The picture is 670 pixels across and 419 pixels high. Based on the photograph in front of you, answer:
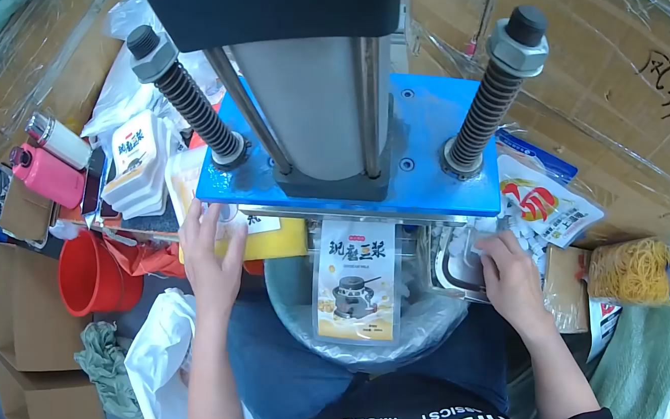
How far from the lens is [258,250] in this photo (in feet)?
1.431

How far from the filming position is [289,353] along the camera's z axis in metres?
0.487

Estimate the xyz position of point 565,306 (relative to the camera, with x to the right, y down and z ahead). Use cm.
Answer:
(31.7, 13.8, 33.1)

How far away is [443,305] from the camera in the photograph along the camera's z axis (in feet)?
1.586

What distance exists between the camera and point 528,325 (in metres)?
0.288

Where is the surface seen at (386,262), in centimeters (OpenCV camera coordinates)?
(6.2, 6.5, 37.3)

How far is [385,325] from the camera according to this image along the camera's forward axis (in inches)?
14.04

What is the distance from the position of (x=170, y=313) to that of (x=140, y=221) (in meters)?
0.315

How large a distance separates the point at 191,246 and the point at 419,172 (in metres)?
0.275

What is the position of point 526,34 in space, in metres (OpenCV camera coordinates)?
(0.075, -0.073, 0.094)

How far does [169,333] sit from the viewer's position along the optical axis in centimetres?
69.1

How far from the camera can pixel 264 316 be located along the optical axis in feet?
1.727

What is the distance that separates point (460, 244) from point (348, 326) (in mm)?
183

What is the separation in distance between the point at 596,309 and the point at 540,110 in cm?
31.4

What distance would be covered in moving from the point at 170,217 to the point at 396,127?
0.439 metres

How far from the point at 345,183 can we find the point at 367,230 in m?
0.198

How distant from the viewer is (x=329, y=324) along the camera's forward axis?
1.210 feet

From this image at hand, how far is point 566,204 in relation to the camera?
0.969 feet
